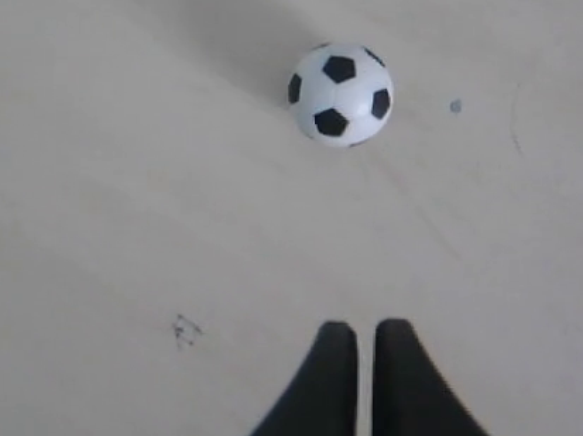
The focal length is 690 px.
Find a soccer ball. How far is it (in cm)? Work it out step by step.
Location: (339, 88)
Opposite edges: (288, 95), (393, 95)
Apparent span = 393 - 288 = 105 px
True span ~ 3.4 cm
Distance from the camera = focal length * true span / apparent span = 690 * 3.4 / 105 = 22.3 cm
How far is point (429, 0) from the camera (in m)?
0.252
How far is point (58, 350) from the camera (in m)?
0.253
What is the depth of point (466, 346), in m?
0.238
